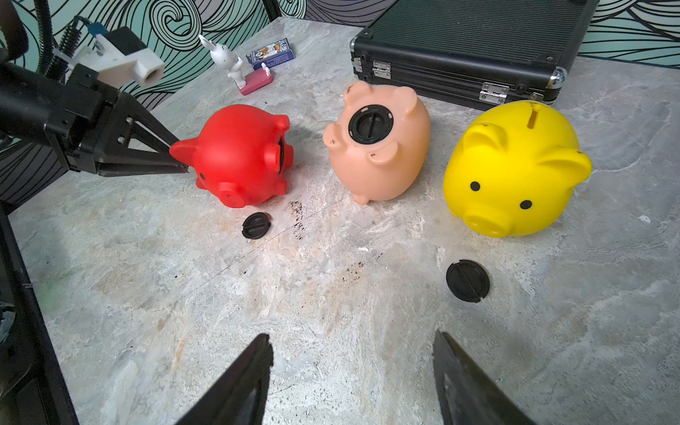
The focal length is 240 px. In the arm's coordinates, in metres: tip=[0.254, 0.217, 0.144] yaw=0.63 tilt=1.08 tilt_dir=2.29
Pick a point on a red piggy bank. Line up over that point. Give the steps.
Red piggy bank: at (239, 154)
Going straight down, the gripper lands at: (373, 368)
Offset right in the picture ≈ -0.126 m
Offset up in the picture ≈ 0.176 m
Picture right, in the arm's axes = (cos(yaw), sin(yaw)) = (cos(0.63), sin(0.63)) = (0.808, 0.589)
Picture up, in the arm's axes = (-sin(yaw), cos(yaw)) = (-0.589, 0.808)
Move = offset right * picture right + offset up * picture up = -0.126 * (0.808, 0.589) + 0.176 * (-0.589, 0.808) = (-0.205, 0.068) m
New position = tip + move = (0.254, 0.217) + (-0.205, 0.068) = (0.049, 0.285) m
Length of the move = sqrt((-0.205)^2 + 0.068^2) = 0.216 m
Lined up before the move (within 0.02 m)? 0.216 >= 0.02, so no
